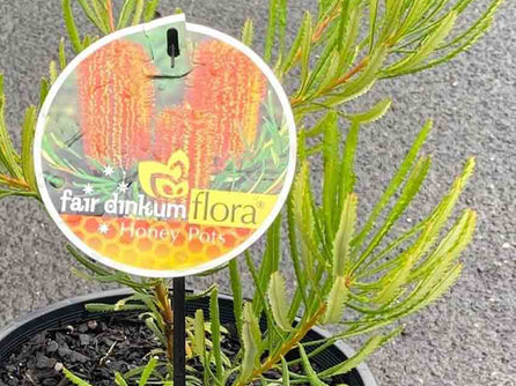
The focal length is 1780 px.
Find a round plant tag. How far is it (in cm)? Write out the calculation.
Location: (164, 149)
Endpoints: (45, 206), (282, 93)
Apparent size = sqrt((282 - 45)^2 + (206 - 93)^2) = 263 px
Physical size ≈ 11.3 cm
Depth = focal length * physical size / apparent size = 1780 * 11.3 / 263 = 76.5 cm
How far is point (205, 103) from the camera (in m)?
0.761
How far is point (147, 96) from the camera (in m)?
0.761
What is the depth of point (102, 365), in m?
0.944
